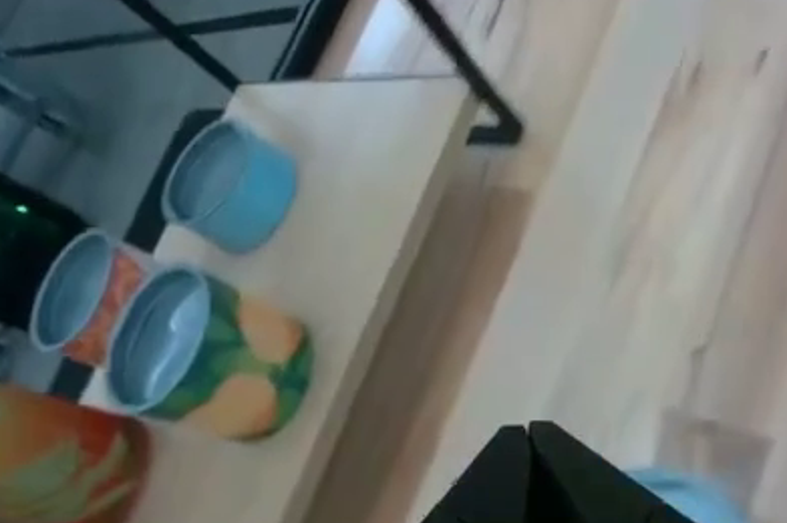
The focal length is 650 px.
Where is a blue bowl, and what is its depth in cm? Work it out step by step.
Location: (230, 182)
Endpoints: (205, 237), (258, 135)
Size in the image = √((258 - 205)² + (237 - 135)²) = 115 px
Actual size ≈ 5.9 cm
Depth = focal length · actual size / size in the image = 650 · 5.9 / 115 = 33.3 cm
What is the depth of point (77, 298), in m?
0.329
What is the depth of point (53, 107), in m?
2.698
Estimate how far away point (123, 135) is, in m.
2.448
